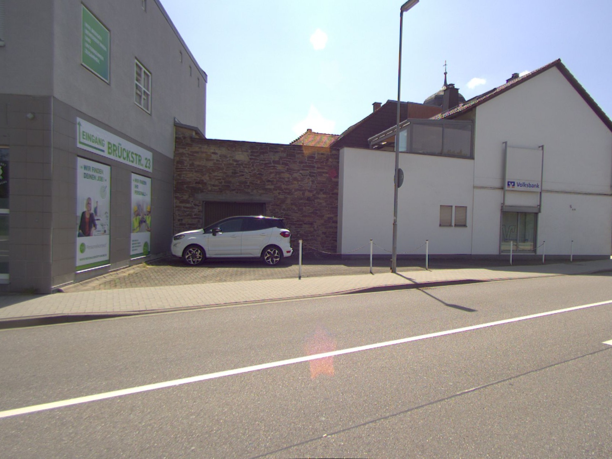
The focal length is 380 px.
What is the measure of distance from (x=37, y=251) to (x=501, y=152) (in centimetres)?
1808

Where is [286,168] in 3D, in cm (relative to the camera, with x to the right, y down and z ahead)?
(-80, -242, 1573)

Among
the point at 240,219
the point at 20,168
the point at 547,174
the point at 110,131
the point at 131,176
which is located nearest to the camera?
the point at 20,168

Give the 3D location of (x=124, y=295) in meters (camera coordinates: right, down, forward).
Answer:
(-3.50, 1.22, 7.55)

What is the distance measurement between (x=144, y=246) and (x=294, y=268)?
4.93 m

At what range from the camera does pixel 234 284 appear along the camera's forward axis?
890 centimetres

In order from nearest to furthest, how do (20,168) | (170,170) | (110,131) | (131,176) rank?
(20,168)
(110,131)
(131,176)
(170,170)

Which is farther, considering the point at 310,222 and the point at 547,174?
the point at 547,174

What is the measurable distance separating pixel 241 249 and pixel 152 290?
4774mm

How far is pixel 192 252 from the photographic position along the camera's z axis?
41.2 ft

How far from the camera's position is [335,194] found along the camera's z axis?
1618 centimetres

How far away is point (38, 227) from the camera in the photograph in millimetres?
7651

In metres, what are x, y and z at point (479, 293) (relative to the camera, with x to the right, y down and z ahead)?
(4.03, 1.42, 8.45)

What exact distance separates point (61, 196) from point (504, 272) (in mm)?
12351

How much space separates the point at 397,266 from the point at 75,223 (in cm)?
934

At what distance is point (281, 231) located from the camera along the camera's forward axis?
12.9m

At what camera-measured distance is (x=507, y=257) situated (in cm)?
1525

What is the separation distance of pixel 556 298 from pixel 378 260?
7421 mm

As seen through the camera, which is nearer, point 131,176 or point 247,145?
point 131,176

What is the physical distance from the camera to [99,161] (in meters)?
9.78

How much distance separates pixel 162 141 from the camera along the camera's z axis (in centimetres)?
1407

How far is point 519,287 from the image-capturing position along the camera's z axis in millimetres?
9330

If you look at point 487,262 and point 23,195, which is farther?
point 487,262
